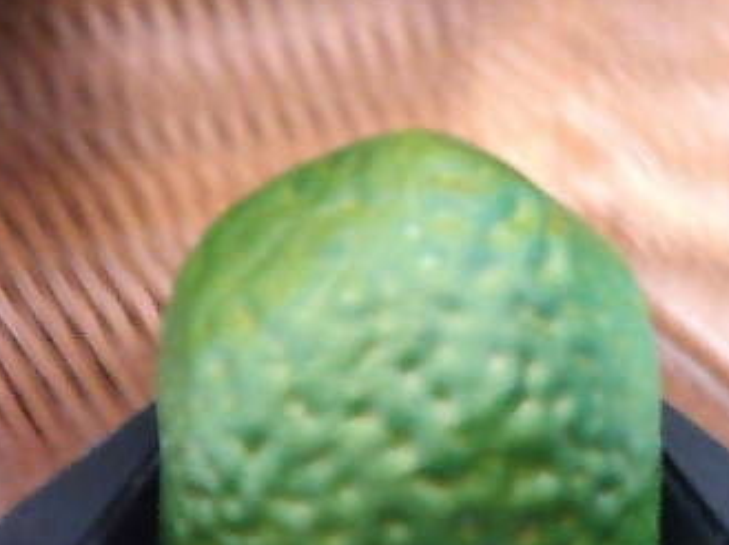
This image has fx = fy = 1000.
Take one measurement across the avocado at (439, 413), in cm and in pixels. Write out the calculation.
Physical size ≈ 4.5 cm
Endpoints: (158, 413), (661, 413)
Size in pixels = 661 - 158 = 503 px
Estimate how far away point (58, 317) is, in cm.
18.1
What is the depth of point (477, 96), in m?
0.19
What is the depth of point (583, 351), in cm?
8.4
